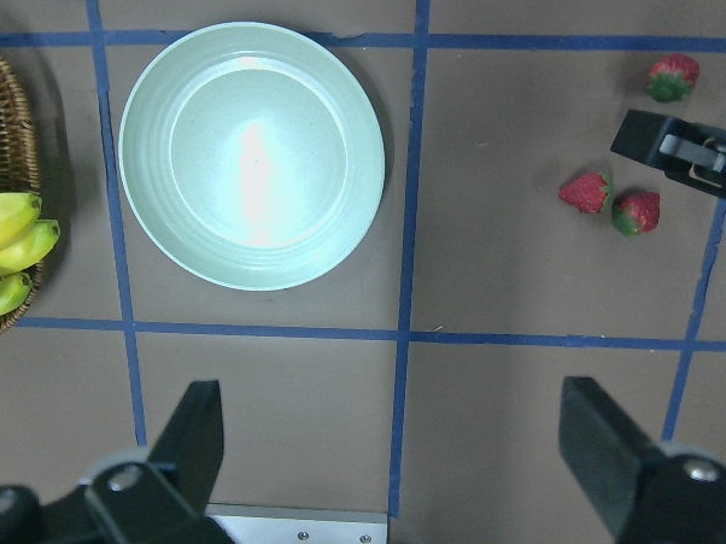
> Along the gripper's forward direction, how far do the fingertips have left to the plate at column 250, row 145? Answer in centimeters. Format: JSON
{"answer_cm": 28.6}
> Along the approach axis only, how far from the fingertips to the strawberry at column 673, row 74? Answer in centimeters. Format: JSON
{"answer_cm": 25.4}
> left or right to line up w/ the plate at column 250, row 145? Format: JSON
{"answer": "left"}
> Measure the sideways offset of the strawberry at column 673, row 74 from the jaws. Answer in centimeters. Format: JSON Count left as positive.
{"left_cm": -20.2}
